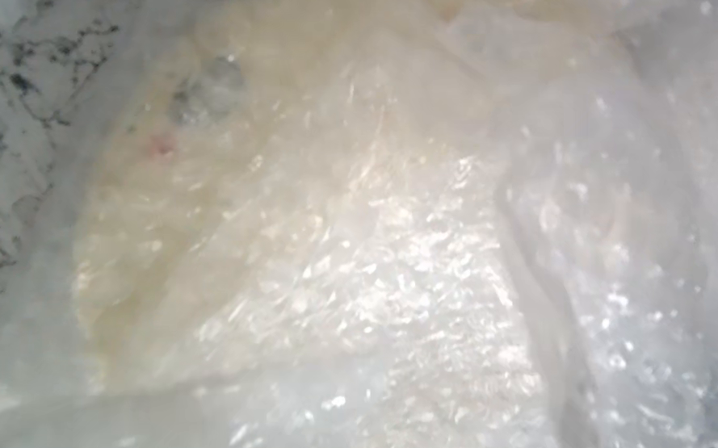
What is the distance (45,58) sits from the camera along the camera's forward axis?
11.0 centimetres

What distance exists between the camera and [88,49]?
0.111 meters

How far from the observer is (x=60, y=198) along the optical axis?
0.410 feet

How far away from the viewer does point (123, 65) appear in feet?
0.375

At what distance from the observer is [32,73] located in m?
0.110

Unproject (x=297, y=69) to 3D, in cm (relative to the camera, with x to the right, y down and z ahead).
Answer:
(-1.3, -3.3, 12.2)

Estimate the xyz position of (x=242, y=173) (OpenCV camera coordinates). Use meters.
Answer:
(-0.027, -0.011, 0.131)

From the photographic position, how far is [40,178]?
4.79 inches

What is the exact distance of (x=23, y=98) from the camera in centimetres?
11.2

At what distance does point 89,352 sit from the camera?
0.147 metres

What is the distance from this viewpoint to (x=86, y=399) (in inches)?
6.10

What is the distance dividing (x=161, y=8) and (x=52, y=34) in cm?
2.0

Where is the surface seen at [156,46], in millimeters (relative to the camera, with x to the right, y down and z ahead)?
(-41, -35, 114)
